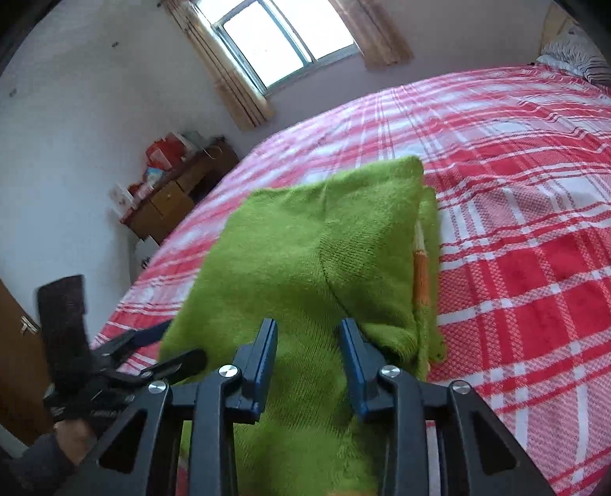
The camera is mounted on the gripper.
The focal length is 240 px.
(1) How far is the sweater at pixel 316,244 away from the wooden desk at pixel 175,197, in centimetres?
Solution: 179.4 centimetres
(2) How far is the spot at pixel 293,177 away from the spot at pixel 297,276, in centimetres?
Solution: 32.3 centimetres
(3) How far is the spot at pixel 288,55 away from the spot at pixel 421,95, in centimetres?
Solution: 162.6 centimetres
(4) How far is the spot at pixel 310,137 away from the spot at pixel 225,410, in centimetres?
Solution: 72.4 centimetres
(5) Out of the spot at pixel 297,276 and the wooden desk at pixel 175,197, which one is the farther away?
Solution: The wooden desk at pixel 175,197
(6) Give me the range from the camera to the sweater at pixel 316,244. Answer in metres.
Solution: 0.173 metres
